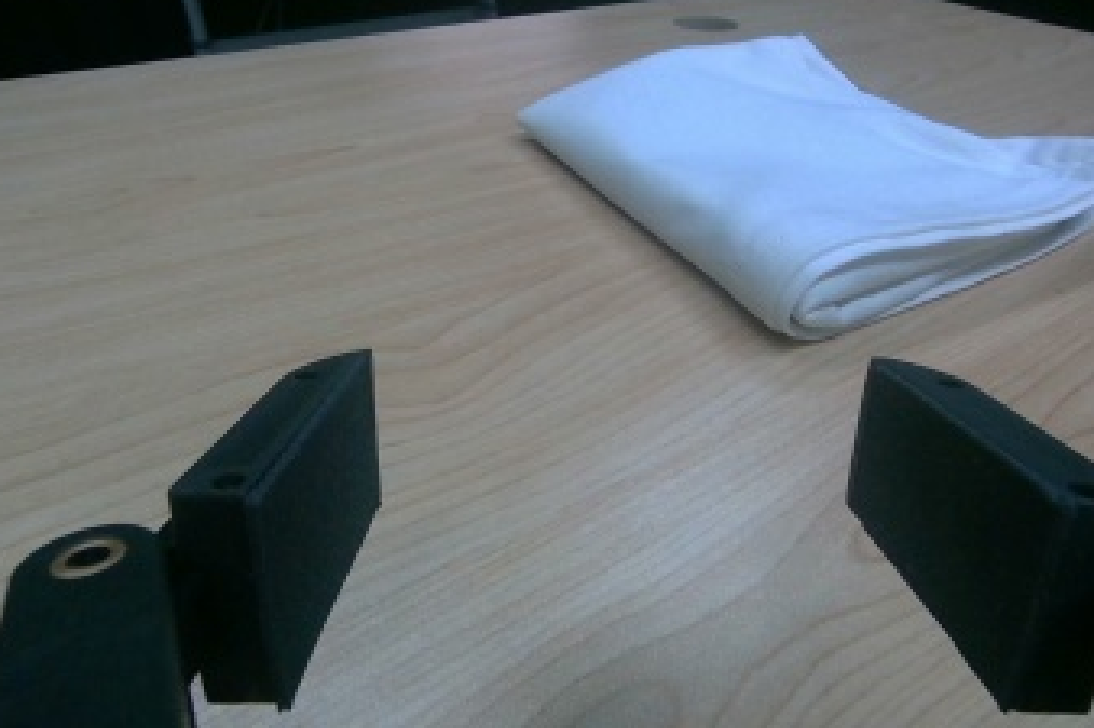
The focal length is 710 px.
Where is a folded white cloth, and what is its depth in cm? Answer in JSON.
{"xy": [830, 173], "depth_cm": 25.2}
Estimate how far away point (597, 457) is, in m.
0.17
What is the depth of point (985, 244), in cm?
22.3
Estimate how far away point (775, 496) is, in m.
0.17
